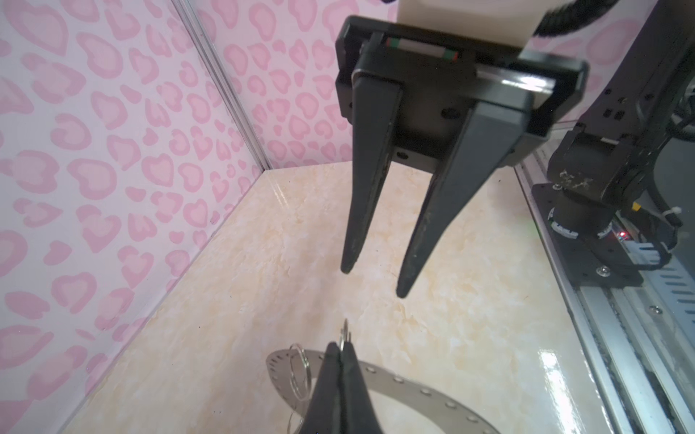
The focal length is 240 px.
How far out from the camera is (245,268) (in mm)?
524

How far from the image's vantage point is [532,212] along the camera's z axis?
0.424m

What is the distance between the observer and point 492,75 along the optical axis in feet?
0.314

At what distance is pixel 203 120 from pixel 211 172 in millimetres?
131

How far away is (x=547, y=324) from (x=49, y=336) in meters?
0.743

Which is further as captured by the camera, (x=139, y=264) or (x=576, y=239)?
(x=139, y=264)

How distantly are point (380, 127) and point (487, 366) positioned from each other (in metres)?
0.320

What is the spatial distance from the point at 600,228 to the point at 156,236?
80.6cm

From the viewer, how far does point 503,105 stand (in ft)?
0.295

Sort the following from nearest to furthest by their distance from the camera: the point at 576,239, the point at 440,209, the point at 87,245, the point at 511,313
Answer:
the point at 440,209
the point at 511,313
the point at 576,239
the point at 87,245

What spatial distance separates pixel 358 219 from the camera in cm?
10.7

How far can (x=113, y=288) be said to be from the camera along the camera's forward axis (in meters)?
0.477

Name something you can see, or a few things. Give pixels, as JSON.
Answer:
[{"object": "keyring", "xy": [424, 391]}]

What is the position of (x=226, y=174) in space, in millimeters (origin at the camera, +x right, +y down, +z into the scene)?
(-335, -118, 734)

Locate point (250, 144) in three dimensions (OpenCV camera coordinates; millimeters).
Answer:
(-292, -227, 813)

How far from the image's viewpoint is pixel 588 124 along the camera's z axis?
296mm

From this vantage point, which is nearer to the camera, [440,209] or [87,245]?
[440,209]

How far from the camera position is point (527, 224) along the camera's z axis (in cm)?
41.0
